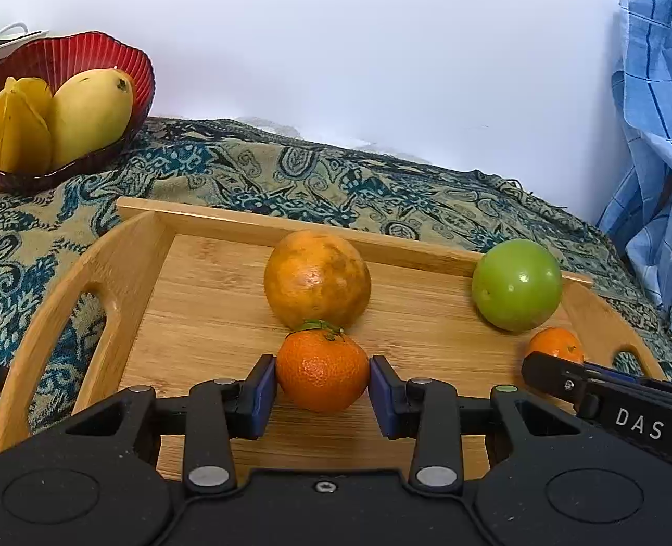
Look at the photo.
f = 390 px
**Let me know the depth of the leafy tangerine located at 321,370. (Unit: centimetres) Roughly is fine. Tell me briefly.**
Roughly 14 centimetres.

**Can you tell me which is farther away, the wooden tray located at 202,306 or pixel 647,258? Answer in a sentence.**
Pixel 647,258 is the farther one.

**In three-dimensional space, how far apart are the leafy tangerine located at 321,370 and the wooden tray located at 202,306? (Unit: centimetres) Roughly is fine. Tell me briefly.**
Somewhere around 9 centimetres.

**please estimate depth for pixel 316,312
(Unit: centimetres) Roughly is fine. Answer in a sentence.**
It's about 17 centimetres away.

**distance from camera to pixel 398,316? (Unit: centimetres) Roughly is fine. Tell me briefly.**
Somewhere near 23 centimetres.

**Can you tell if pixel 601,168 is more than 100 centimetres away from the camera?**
No

